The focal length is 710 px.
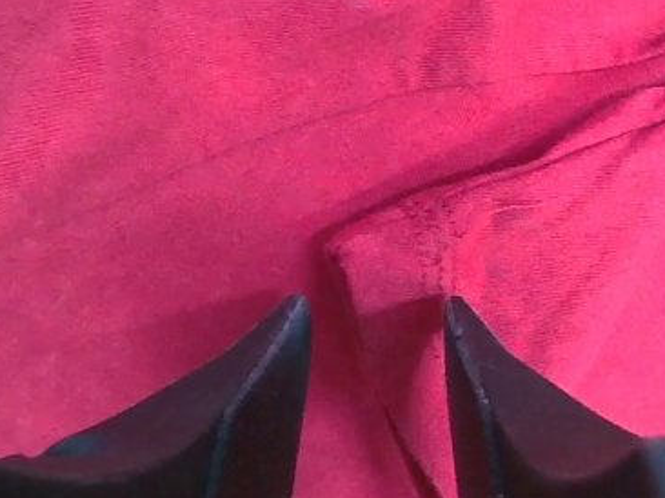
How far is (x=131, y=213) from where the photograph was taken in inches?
5.59

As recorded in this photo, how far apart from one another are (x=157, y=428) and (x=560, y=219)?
106 mm

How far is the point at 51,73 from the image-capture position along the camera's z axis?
0.394 ft

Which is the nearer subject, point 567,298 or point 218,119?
point 218,119

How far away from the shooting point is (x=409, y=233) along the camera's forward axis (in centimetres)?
15.1

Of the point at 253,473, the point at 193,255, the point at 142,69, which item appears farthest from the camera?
the point at 193,255

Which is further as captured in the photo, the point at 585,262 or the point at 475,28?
the point at 585,262

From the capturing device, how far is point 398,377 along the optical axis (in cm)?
16.0

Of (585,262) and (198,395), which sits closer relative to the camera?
(198,395)

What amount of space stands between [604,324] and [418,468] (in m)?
0.057

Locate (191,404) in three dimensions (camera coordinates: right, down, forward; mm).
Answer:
(-18, 20, 93)

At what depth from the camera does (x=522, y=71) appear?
15.0 cm

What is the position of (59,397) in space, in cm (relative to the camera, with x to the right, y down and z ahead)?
(-5.5, 3.0, 15.2)

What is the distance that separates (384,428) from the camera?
0.168 metres

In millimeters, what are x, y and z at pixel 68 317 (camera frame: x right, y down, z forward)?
(-52, 13, 146)

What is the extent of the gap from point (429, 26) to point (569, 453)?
95 mm

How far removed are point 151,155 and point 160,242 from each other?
0.019 m

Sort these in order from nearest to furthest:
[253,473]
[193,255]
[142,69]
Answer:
[253,473] → [142,69] → [193,255]

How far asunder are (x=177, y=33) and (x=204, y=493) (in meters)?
0.082

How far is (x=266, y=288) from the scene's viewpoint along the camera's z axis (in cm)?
15.4

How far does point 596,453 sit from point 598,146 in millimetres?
102

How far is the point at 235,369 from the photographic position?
0.105 metres

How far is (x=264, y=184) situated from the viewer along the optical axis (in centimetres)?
14.7
